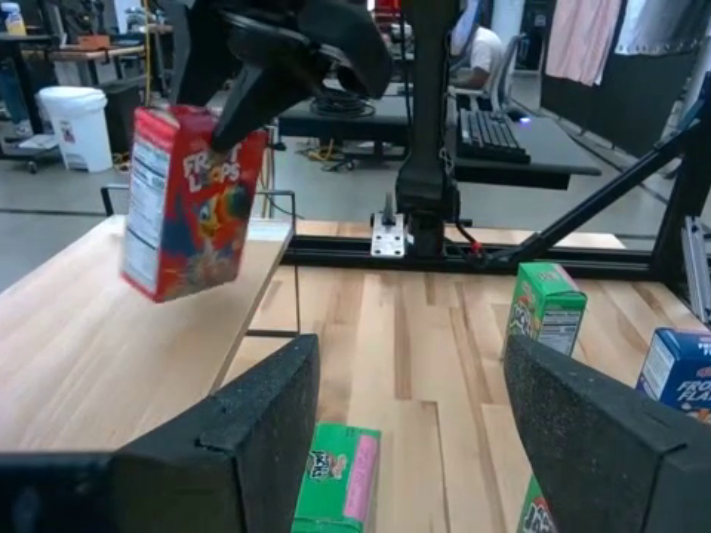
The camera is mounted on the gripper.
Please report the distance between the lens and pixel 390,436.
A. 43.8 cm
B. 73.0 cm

A

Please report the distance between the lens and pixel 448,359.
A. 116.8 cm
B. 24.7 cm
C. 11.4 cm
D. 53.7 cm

D

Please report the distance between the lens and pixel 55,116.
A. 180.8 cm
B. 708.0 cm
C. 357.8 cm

C

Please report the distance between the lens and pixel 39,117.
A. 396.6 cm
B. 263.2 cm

A

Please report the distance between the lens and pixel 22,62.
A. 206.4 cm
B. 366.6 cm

B

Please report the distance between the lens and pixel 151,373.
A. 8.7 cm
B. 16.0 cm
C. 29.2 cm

C

